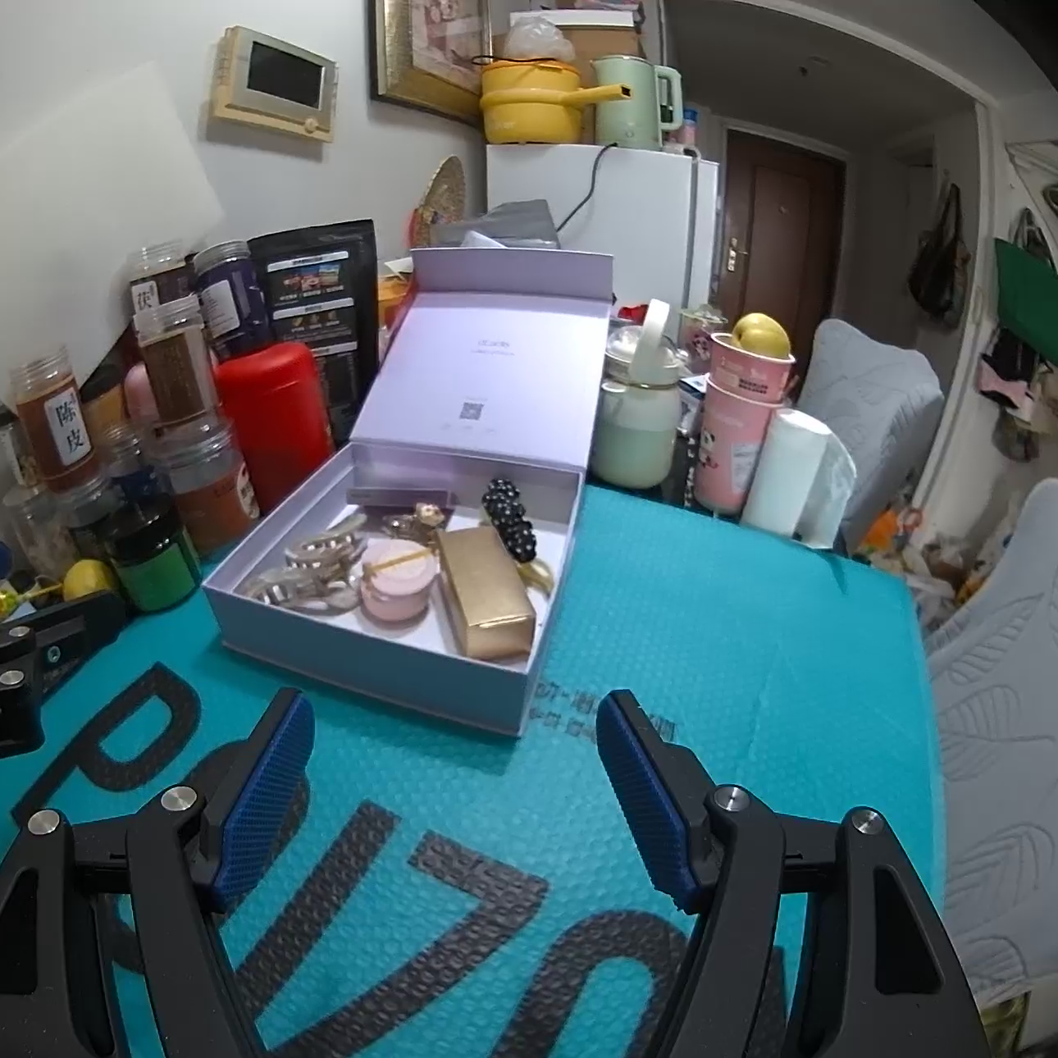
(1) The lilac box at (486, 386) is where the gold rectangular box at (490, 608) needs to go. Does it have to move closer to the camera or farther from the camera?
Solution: farther
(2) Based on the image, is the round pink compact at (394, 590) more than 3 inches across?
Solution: no
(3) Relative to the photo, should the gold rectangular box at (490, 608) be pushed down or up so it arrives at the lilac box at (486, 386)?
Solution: up
